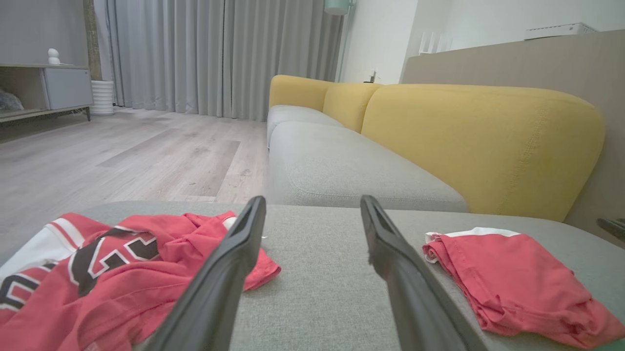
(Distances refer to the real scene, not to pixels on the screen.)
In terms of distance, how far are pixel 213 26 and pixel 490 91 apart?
341.4 cm

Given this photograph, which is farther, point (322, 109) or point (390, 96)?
point (322, 109)

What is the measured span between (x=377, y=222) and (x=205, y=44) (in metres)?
3.81

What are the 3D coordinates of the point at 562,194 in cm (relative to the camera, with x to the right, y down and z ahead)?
(72.7, 2.6, 66.3)

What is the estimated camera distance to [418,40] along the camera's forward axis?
66.21 inches

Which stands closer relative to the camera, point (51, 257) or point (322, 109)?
point (51, 257)

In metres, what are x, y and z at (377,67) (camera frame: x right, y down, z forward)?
(0.593, -1.086, 2.161)

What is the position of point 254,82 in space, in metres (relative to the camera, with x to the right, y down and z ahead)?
(-0.824, -1.474, 3.369)

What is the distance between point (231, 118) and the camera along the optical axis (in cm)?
345.1

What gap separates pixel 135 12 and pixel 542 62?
3.99 metres

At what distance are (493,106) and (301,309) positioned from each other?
32.84 inches

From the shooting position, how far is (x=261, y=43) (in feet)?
10.48

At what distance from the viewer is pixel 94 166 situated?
1331 millimetres

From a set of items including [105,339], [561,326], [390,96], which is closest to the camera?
[105,339]

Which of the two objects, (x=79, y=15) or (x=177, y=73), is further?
(x=177, y=73)

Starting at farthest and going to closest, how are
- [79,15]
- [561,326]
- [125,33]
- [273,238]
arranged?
[125,33] → [79,15] → [273,238] → [561,326]

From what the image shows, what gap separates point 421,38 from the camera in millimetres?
1681

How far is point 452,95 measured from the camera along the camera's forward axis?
900 millimetres

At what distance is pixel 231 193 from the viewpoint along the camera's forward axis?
1247 mm

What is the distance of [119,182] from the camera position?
1.20 metres

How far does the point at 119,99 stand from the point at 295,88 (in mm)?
2449

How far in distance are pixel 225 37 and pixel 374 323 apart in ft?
12.30

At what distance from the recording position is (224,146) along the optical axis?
2.05m
